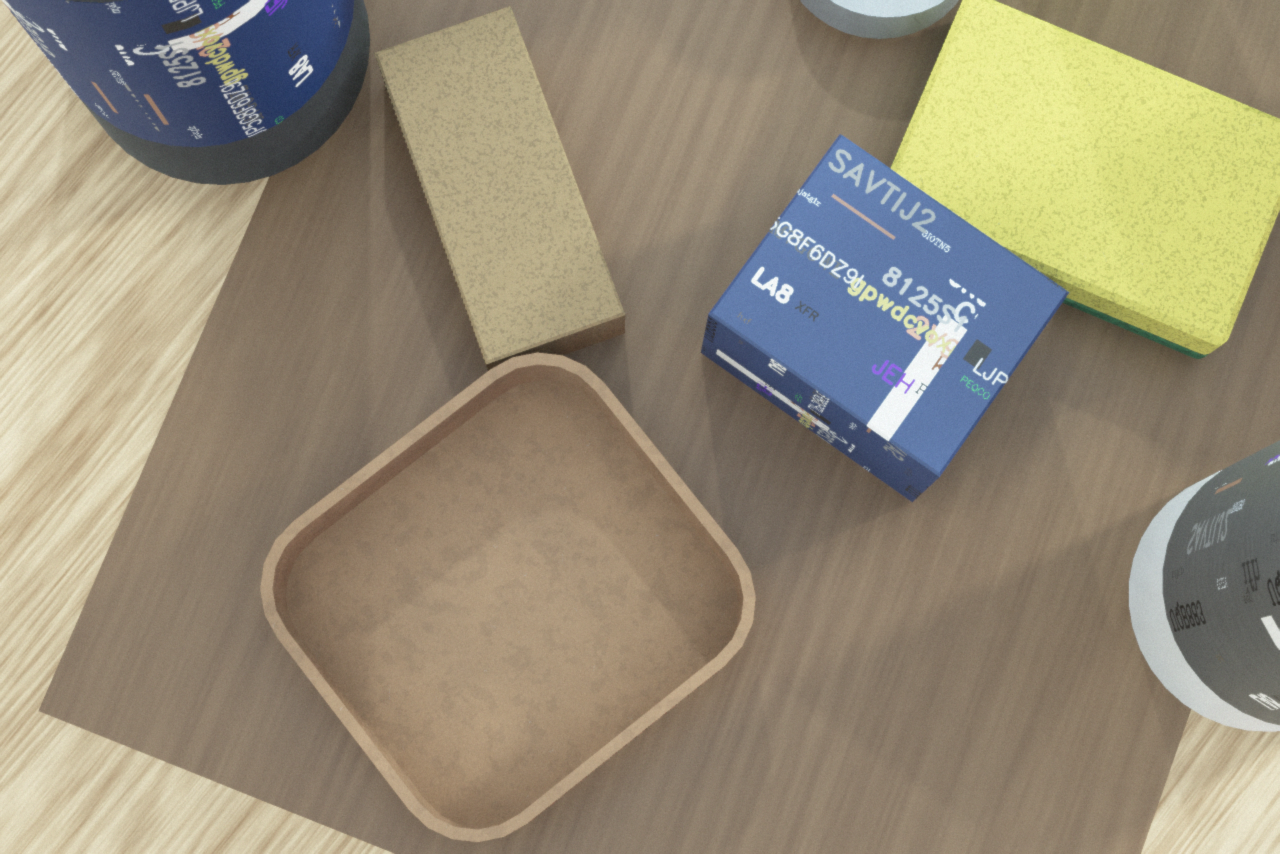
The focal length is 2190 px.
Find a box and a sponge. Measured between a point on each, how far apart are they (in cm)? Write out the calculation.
Box: at (879, 319), depth ≈ 58.9 cm
Sponge: at (1099, 173), depth ≈ 62.9 cm
Difference across the image ≈ 8.0 cm
Depth difference = 62.9 - 58.9 = 4.0 cm
Straight-line distance = √(difference across the image² + depth difference²) = √(8.0² + 4.0²) = 8.9 cm
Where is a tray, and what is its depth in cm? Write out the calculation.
Position in the image: (507, 596)
Edge pixels: (344, 723), (672, 469)
Apparent span = √((672 - 344)² + (723 - 469)²) = 415 px
Real span ≈ 11.4 cm
Distance from the camera = focal length · real span / apparent span = 2190 · 11.4 / 415 = 60.2 cm
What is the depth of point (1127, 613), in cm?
63.3
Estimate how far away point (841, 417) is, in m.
0.596
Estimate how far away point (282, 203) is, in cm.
65.0
